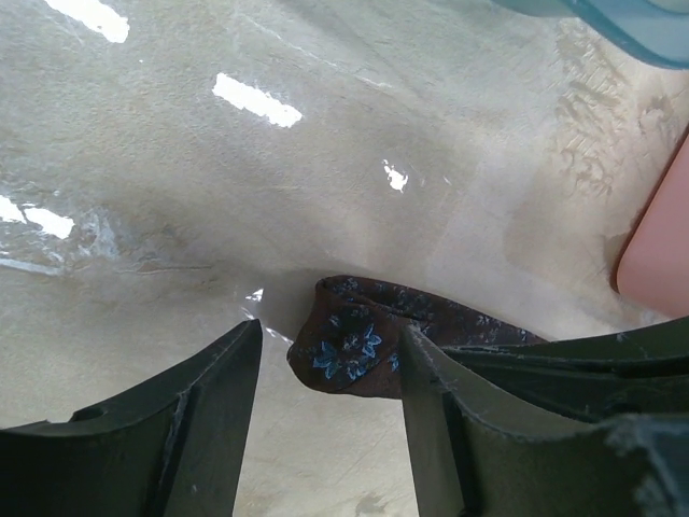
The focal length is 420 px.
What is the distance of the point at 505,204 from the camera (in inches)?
8.40

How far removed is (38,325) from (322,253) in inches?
4.10

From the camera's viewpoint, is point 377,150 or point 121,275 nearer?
point 121,275

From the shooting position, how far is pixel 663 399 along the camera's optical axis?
0.103 metres

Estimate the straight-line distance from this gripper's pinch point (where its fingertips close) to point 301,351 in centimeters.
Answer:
2.1

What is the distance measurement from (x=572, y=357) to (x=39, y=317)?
6.90 inches

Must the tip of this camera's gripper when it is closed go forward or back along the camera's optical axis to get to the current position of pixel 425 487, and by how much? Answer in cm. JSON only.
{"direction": "back", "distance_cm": 5.0}

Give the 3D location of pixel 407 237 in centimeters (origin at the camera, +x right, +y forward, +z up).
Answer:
(2.6, 19.4, 1.1)

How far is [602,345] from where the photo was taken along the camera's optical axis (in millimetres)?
130

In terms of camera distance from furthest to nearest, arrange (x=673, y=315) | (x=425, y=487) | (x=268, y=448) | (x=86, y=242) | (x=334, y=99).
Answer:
(x=673, y=315) > (x=268, y=448) > (x=334, y=99) > (x=86, y=242) > (x=425, y=487)

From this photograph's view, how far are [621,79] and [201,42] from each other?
0.213 m

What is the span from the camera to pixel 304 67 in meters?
0.152

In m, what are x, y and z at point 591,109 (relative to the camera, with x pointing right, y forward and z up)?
(0.127, 0.219, 0.080)

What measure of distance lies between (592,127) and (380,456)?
0.698 feet

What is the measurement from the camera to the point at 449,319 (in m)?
0.204

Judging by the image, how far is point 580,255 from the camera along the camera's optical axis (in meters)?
0.252

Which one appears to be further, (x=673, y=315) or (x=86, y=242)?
(x=673, y=315)

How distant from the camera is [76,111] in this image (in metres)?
0.127

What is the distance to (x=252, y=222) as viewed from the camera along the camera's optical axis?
6.33 inches

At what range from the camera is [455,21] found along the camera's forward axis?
0.562ft

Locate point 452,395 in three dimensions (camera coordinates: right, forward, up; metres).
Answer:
(0.020, 0.084, -0.027)

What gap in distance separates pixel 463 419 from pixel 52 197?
0.450 feet

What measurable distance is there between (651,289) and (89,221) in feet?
0.947

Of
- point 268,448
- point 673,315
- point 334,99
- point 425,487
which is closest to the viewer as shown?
point 425,487

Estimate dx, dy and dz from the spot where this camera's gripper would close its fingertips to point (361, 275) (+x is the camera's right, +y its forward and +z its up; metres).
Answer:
(0.013, 0.041, 0.018)

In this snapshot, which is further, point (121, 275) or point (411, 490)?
point (411, 490)

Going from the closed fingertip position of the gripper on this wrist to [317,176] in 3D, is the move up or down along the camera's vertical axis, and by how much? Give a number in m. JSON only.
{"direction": "up", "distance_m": 0.058}
